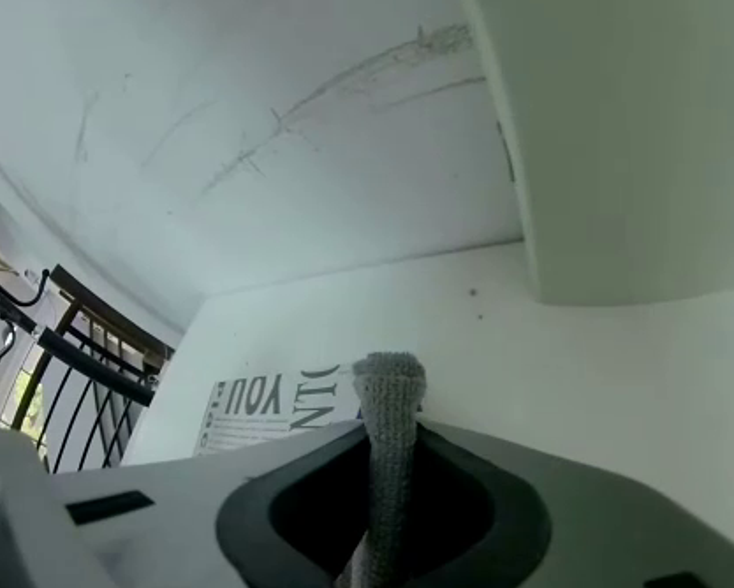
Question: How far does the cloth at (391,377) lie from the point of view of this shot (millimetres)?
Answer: 91

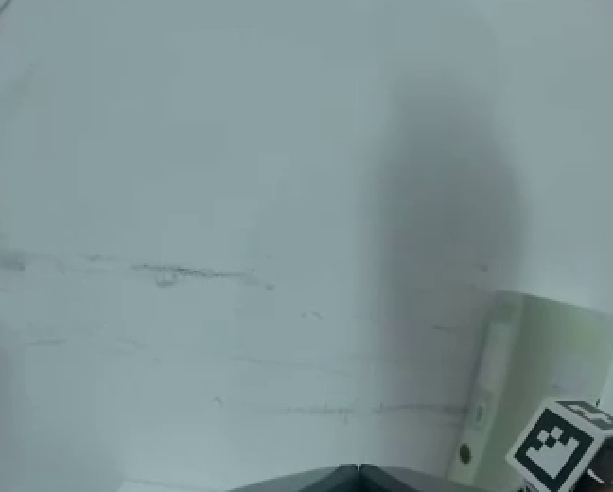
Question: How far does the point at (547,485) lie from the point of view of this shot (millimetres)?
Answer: 117

